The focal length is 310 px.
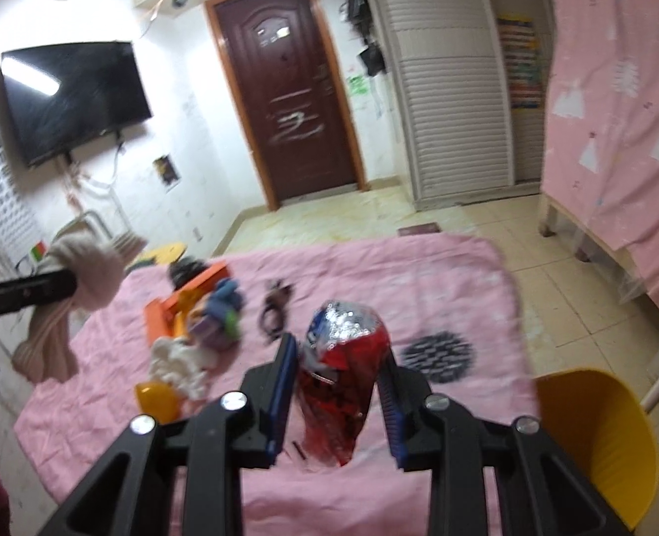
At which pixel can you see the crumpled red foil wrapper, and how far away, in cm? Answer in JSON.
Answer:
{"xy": [341, 357], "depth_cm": 9.5}

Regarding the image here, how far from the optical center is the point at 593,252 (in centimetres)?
102.8

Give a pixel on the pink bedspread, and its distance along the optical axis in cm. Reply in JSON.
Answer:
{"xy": [428, 277], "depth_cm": 27.9}

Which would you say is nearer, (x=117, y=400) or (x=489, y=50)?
(x=117, y=400)

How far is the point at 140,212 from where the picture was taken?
4.647 ft

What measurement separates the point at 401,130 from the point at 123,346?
189.9 centimetres

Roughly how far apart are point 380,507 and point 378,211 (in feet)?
7.201

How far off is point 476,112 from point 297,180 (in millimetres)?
1621

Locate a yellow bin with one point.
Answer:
(596, 446)

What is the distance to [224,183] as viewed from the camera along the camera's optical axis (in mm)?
2519

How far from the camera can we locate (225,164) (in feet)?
8.249

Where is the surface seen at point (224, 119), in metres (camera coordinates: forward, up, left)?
(2.287, 1.274, 0.905)

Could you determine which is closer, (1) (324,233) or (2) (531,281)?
(2) (531,281)

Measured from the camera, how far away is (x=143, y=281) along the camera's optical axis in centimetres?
43.9

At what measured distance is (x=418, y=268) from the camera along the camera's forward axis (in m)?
0.291

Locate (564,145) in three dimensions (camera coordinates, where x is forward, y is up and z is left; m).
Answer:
(1.061, 0.599, -1.130)

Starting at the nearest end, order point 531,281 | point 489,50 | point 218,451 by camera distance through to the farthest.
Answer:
point 218,451 < point 531,281 < point 489,50

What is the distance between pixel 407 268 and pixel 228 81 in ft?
8.304

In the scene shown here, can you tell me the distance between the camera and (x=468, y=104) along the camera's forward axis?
1.612 metres

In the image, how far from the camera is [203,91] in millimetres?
2124
